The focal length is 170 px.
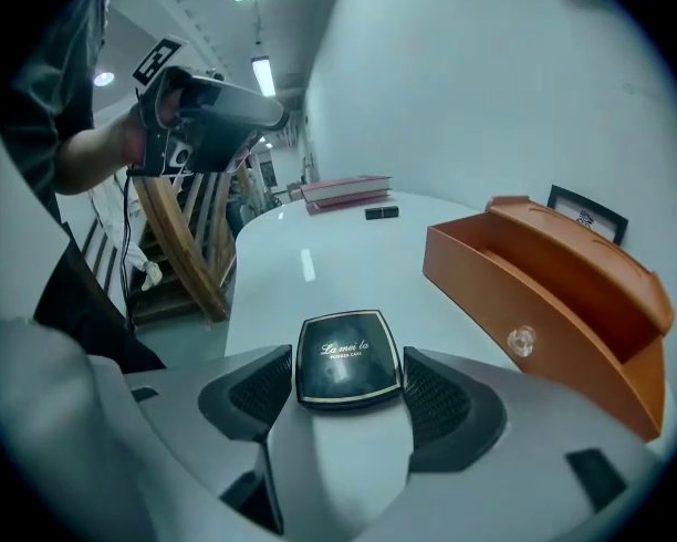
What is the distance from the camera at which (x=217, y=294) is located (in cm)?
112.0

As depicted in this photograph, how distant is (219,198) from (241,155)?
218.7 centimetres

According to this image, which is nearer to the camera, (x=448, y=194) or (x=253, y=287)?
(x=253, y=287)

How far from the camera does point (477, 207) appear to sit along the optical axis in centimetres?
34.4

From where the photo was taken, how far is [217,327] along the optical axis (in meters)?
1.129

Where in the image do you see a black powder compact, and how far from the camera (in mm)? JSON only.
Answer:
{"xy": [349, 357], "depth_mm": 87}

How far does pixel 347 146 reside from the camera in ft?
3.633

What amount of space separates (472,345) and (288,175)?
5262 millimetres

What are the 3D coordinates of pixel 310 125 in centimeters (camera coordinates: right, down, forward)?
(-49.5, -249.0, 229.6)

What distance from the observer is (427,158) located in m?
0.456

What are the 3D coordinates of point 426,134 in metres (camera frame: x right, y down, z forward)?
(0.288, -0.449, 0.416)

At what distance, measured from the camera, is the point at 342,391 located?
0.077 metres

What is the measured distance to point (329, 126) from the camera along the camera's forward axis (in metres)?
1.408

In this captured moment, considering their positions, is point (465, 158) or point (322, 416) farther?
point (465, 158)

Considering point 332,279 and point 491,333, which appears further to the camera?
point 332,279

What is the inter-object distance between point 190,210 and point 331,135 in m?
1.489

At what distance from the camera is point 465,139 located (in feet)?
0.985

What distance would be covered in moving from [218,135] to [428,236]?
240 millimetres
